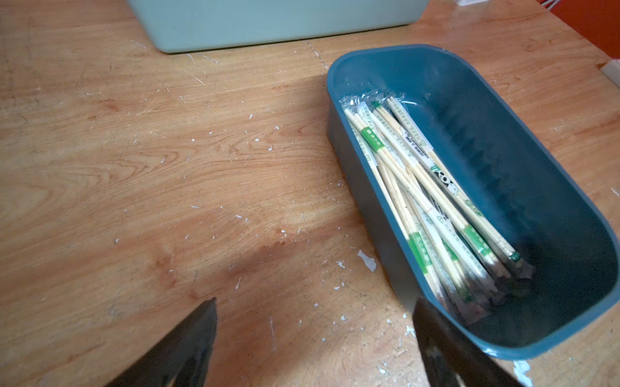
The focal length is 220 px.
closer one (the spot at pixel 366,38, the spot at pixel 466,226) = spot at pixel 466,226
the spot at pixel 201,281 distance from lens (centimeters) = 16.8
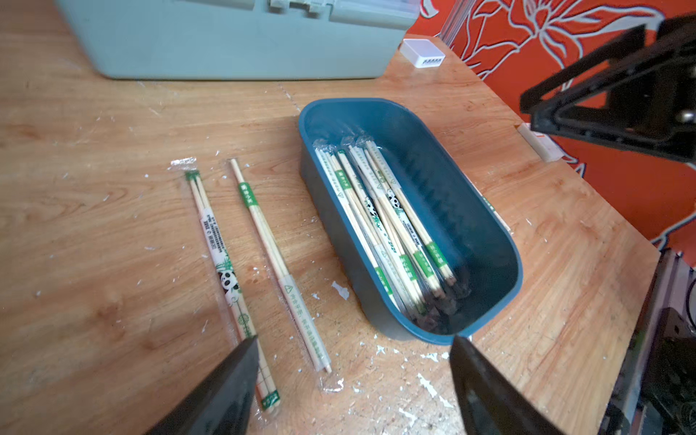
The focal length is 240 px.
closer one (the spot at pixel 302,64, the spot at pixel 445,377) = spot at pixel 445,377
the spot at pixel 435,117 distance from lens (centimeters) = 45.0
